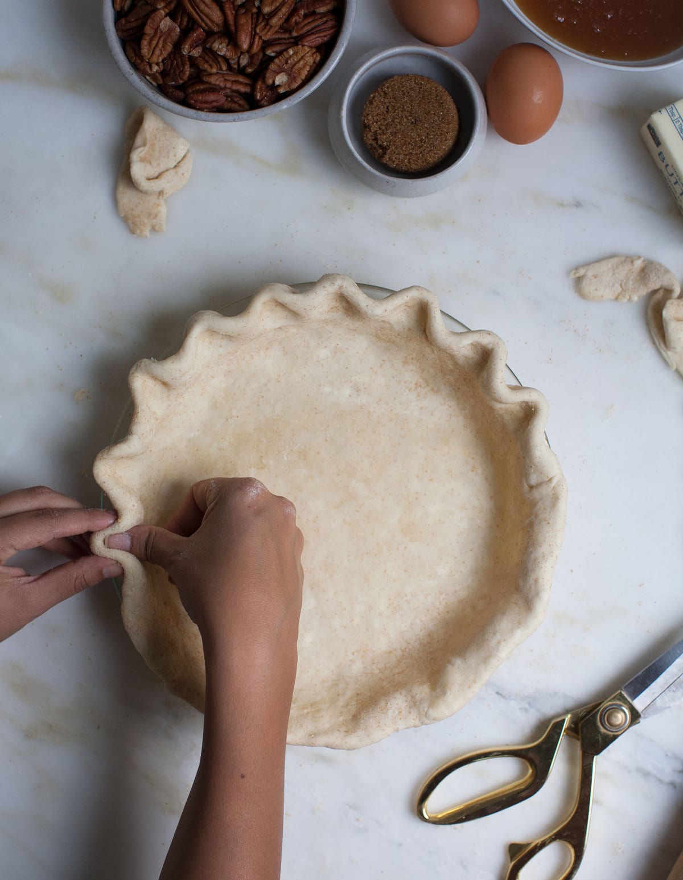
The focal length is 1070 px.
gripper opening for the brown egg at column 523, row 93:
41 millimetres
required jaw opening for the small bowl of brown sugar at column 407, row 120:
84 millimetres
length of the scissors finger loop at column 505, row 793:
99 millimetres
